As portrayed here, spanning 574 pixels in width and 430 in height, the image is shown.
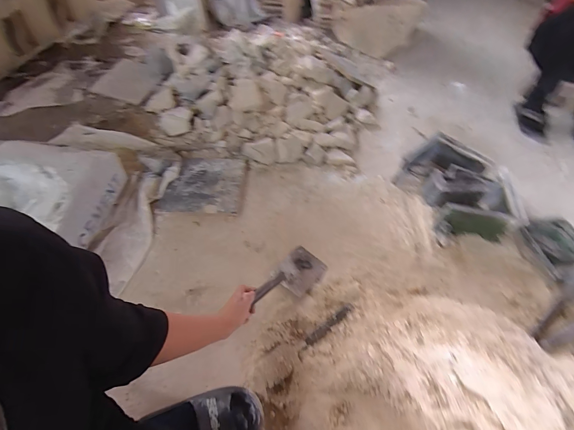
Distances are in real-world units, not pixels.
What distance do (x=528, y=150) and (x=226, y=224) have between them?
125.6 cm

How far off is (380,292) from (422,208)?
1.163 ft

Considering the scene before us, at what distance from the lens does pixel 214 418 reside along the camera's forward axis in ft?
1.848

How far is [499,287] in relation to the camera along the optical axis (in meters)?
0.844

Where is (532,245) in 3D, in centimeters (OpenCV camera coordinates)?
(72.2, 9.0, 88.1)

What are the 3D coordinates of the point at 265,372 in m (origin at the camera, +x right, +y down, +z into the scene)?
(-0.046, 0.345, 0.657)

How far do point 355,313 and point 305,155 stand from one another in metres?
0.585

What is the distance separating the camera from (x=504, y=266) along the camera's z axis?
2.861 ft

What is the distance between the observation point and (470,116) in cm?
120.4

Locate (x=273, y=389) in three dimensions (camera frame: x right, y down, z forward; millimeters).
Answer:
(-30, 379, 652)

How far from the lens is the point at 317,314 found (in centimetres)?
74.7

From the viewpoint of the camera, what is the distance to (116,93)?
3.871ft

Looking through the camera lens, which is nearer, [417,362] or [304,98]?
[417,362]

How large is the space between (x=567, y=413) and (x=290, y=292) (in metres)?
0.544

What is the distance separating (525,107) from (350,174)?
89.6cm

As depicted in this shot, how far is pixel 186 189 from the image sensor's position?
37.84 inches

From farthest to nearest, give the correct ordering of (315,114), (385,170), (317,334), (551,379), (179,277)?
(315,114), (385,170), (179,277), (317,334), (551,379)

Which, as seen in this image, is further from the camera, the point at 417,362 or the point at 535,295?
the point at 535,295

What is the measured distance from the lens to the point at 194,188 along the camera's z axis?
0.965 m

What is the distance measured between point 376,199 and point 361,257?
239mm

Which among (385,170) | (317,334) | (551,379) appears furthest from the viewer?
(385,170)

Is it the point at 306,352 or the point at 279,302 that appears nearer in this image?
the point at 306,352

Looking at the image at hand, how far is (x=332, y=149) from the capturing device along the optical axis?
1.089m
